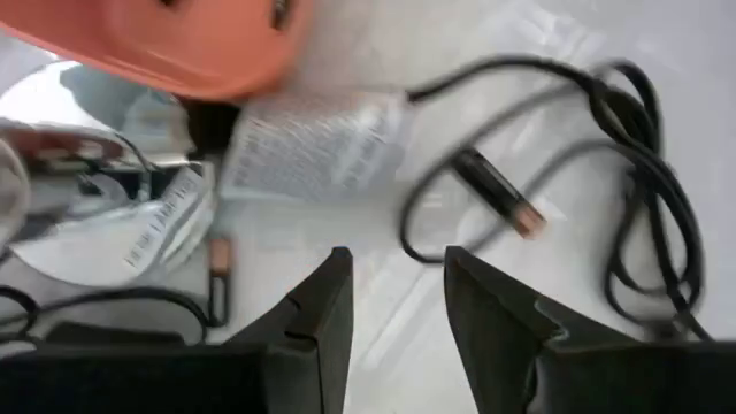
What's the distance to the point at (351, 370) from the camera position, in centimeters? About 19.2 cm.
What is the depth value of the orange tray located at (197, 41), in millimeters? It's roughly 168 mm from the lens.
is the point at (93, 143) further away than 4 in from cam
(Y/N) Y.
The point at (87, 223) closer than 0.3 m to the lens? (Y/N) Y.
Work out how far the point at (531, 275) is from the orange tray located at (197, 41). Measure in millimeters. The distance is about 197 mm.
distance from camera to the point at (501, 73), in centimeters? 18.6 cm, roughly.
